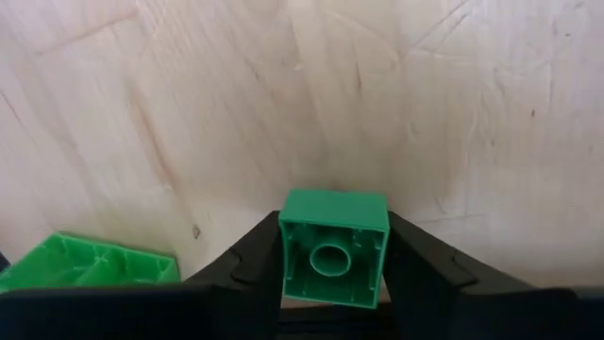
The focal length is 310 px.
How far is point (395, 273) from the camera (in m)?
0.08
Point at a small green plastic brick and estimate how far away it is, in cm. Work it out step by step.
Pixel: (332, 278)
Endpoints: (328, 301), (336, 191)
Size in pixels = sqrt((336 - 328)^2 + (301 - 191)^2) = 110 px
Actual size: about 3.2 cm
Depth = focal length * actual size / size in pixels = 310 * 3.2 / 110 = 9.0 cm
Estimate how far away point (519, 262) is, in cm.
9.9
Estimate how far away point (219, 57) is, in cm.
8.5
